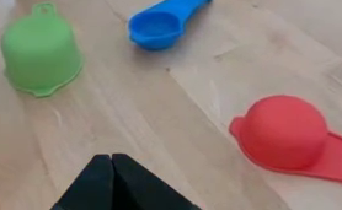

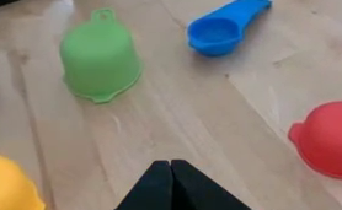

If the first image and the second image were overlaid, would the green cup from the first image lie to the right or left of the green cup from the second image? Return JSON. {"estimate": "left"}
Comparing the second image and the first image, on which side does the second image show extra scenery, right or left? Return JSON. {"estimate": "left"}
